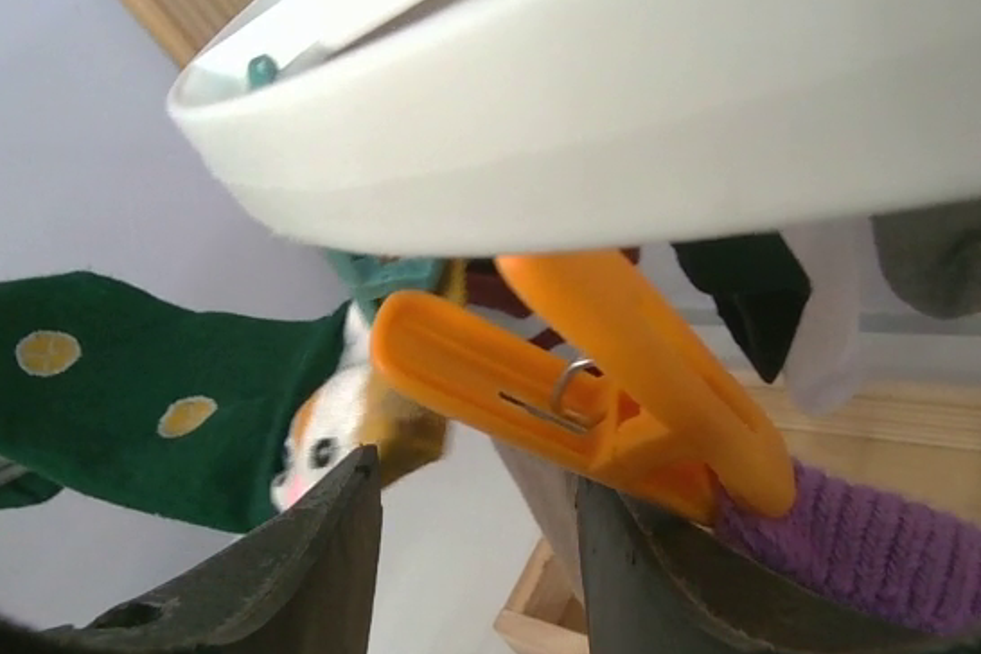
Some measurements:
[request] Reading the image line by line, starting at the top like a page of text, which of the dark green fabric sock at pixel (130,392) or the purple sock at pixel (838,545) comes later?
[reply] the purple sock
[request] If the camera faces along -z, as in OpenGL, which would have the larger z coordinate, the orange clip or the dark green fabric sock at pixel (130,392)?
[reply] the orange clip
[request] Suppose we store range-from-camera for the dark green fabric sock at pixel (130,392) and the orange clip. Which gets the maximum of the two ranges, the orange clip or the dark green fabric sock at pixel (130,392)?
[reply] the dark green fabric sock
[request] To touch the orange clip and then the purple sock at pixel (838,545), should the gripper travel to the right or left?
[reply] right
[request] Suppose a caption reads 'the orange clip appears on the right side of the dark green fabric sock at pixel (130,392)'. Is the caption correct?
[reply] yes
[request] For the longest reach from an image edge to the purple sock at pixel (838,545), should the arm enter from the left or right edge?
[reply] left
